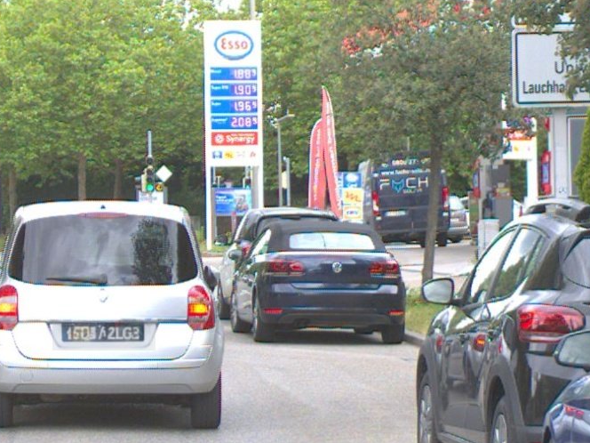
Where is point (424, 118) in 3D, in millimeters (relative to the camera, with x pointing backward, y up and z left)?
(-41937, 1406, -1776)

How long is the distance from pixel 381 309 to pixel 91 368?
14981 mm

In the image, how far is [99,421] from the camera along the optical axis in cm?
2168

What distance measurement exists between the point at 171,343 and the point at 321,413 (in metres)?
3.35

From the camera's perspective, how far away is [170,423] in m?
21.1

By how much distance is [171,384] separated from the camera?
1990cm

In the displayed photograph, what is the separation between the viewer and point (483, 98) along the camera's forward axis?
41.6m

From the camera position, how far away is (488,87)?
41.8 m

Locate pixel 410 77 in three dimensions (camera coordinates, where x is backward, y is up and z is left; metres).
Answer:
(-42.25, 1.97, -1.59)

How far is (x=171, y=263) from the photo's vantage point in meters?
20.0

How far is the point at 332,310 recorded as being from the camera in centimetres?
3474

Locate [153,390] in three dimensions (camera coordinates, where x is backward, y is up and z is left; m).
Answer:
(-19.94, -1.10, 0.93)

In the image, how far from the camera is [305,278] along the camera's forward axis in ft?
114

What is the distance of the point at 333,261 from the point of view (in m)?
34.6
